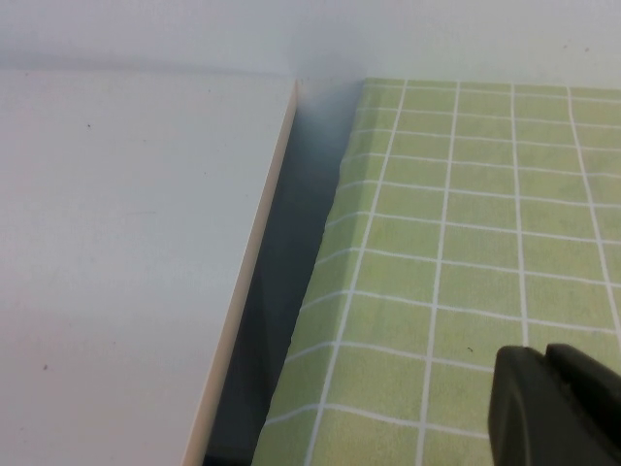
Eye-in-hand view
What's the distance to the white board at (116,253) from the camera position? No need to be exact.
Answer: 16 inches
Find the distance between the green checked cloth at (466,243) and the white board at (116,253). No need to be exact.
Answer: 9 inches
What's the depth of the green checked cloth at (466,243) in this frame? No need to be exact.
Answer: 15 inches
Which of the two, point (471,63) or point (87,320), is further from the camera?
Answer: point (471,63)
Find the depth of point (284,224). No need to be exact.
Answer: 29 inches
